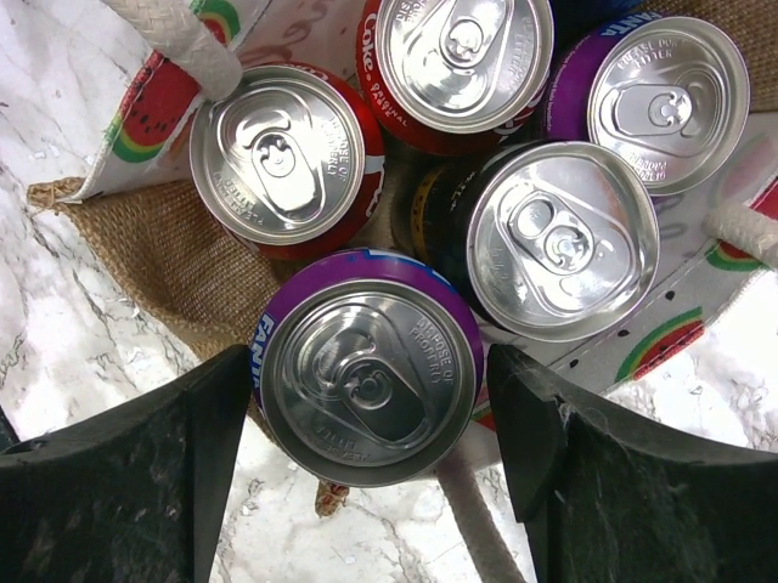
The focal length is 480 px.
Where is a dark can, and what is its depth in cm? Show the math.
Location: (541, 231)
Opposite edges: (527, 145), (544, 339)
Apparent size = √((544 - 527)² + (339 - 145)²) = 195 px
Actual size ≈ 5.2 cm
Distance = focal length × actual size / apparent size = 480 × 5.2 / 195 = 12.8 cm
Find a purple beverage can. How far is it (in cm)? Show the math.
Location: (368, 346)
Opposite edges: (316, 262), (421, 472)
Apparent size = √((421 - 316)² + (472 - 262)²) = 235 px
Actual size ≈ 6.0 cm
Distance = focal length × actual size / apparent size = 480 × 6.0 / 235 = 12.3 cm
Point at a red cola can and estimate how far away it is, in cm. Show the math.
Location: (287, 152)
Opposite edges: (235, 91), (352, 237)
Apparent size = √((352 - 235)² + (237 - 91)²) = 187 px
Actual size ≈ 5.6 cm
Distance = focal length × actual size / apparent size = 480 × 5.6 / 187 = 14.4 cm
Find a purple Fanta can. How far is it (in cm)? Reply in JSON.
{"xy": [565, 102], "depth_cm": 15.2}
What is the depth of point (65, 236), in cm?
26.0
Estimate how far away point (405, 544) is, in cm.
32.5
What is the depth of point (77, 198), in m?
0.115
